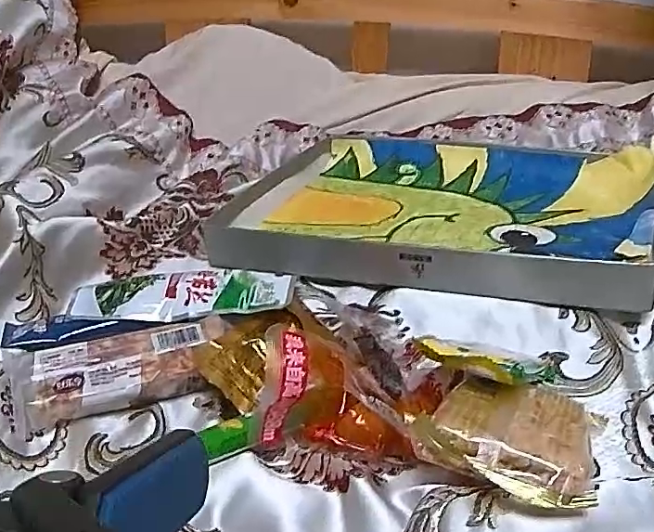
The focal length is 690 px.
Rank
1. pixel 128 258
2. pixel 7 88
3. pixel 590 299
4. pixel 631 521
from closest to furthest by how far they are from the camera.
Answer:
pixel 631 521
pixel 590 299
pixel 128 258
pixel 7 88

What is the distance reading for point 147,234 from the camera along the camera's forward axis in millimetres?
591

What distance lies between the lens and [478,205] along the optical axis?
62.0 centimetres

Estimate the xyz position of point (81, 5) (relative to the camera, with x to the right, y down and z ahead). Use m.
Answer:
(-0.361, -0.366, 0.901)

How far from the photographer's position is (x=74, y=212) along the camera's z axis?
579 mm

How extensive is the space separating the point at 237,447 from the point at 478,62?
2.131 feet

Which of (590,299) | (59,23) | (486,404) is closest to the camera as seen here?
(486,404)

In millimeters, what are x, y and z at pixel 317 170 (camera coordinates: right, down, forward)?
(-11, -99, 722)

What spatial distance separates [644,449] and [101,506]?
31.9cm

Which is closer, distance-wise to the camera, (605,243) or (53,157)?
(605,243)

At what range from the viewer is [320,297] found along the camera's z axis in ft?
1.663

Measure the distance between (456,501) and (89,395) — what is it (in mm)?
213

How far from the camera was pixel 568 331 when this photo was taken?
430mm

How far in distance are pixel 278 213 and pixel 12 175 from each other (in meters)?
0.295

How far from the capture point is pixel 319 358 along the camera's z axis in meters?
0.362

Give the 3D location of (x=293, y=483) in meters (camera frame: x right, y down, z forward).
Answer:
(-0.018, 0.107, 0.332)

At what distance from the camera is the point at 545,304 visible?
0.455 m

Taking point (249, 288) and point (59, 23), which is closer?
point (249, 288)

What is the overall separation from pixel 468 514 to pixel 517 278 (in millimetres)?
214

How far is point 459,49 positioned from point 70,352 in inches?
25.43

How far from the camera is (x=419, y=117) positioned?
77.5cm

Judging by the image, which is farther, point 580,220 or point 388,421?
point 580,220

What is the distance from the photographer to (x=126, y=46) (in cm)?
91.7
